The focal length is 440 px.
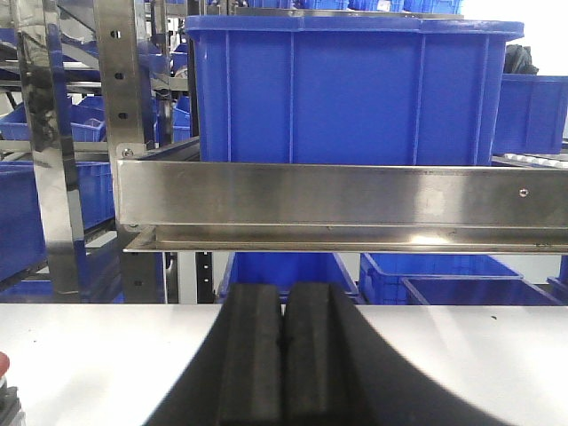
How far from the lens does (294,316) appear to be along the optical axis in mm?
100

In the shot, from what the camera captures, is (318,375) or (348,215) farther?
(348,215)

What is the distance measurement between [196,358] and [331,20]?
0.424 metres

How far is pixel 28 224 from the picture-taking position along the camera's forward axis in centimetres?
76.5

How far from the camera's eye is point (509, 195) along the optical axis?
0.484 m

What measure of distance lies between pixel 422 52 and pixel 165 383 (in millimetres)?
408

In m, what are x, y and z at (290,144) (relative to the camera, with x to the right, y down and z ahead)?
(0.009, -0.059, 0.470)

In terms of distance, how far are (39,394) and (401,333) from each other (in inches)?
14.00

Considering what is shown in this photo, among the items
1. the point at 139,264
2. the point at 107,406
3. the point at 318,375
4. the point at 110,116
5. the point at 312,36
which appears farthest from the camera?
the point at 139,264

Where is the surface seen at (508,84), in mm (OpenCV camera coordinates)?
(450, -228, 880)

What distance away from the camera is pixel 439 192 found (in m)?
0.482

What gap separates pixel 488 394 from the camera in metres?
0.400

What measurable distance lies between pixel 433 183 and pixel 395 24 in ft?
0.559

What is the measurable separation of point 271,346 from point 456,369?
16.09 inches

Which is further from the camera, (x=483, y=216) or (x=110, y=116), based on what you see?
(x=110, y=116)

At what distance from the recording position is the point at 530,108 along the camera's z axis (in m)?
0.908

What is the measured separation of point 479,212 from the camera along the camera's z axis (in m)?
0.489

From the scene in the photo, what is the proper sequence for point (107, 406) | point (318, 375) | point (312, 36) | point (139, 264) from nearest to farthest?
1. point (318, 375)
2. point (107, 406)
3. point (312, 36)
4. point (139, 264)

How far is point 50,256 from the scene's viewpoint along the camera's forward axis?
60.0 centimetres

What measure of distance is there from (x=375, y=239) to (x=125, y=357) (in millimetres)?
293

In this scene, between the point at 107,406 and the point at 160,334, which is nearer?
the point at 107,406

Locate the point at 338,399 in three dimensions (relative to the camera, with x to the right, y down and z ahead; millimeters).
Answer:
(10, 35, 76)

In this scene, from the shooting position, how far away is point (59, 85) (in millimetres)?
542
